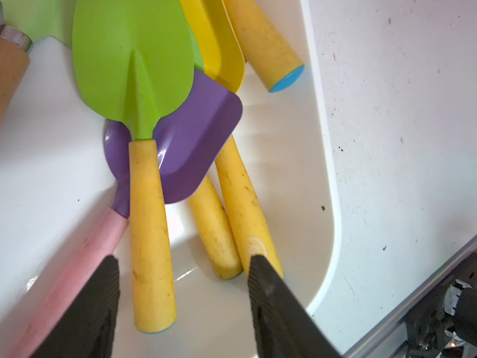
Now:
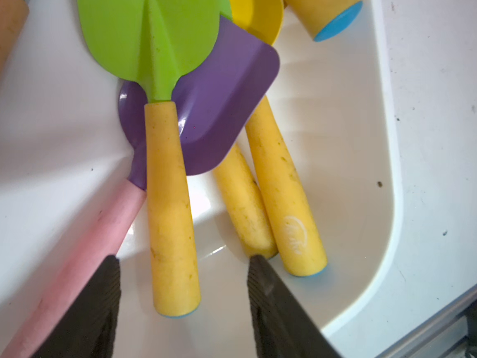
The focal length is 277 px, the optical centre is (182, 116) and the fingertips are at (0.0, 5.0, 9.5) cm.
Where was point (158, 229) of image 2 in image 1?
[140, 253]
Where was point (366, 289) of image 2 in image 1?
[311, 302]
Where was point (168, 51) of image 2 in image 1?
[149, 96]
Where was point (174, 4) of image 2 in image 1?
[155, 57]
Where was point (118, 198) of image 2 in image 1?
[103, 226]
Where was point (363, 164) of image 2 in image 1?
[309, 191]
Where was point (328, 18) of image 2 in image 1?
[279, 77]
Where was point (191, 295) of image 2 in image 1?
[168, 312]
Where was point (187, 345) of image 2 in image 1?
out of view
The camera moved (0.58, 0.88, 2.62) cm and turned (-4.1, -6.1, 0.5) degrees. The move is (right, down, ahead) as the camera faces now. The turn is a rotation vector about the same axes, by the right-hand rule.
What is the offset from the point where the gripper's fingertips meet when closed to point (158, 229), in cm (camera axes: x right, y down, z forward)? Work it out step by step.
Match in image 1: (140, 253)
Lens distortion: small
With the camera's turn undone = (140, 253) rotated by (4.1, 6.1, -0.5) degrees = (172, 228)
Parallax in x = 172 − 158 = 14 px
Pixels from centre = 172 − 182 = -10 px
Depth = (focal length × move right − pixels from centre × move ahead) / parallax = (277 × 0.58 − (-10) × 2.62) / 14 = (160.66 − (-26.2)) / 14 = 186.86 / 14 = 13.3 cm
Right of the camera ≈ -1.1 cm
Down from the camera ≈ 5.1 cm
From the fingertips = (right, down, depth) − fingertips = (-1.1, 5.1, 13.3) − (0.0, 5.0, 9.5) = (-1.1, 0.1, 3.8) cm
Would the fingertips close on that exact spot? no
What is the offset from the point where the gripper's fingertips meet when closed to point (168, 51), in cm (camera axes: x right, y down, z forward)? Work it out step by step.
Match in image 1: (149, 96)
Lens distortion: small
With the camera's turn undone = (149, 96) rotated by (4.1, 6.1, -0.5) degrees = (178, 76)
Parallax in y = 76 − 51 = 25 px
Pixels from centre = 76 − 116 = -40 px
Depth = (focal length × move down − pixels from centre × move ahead) / parallax = (277 × 0.88 − (-40) × 2.62) / 25 = (243.76 − (-104.8)) / 25 = 348.56 / 25 = 13.9 cm
Right of the camera ≈ -0.7 cm
Down from the camera ≈ -3.1 cm
From the fingertips = (right, down, depth) − fingertips = (-0.7, -3.1, 13.9) − (0.0, 5.0, 9.5) = (-0.7, -8.1, 4.4) cm
Would the fingertips close on that exact spot? no
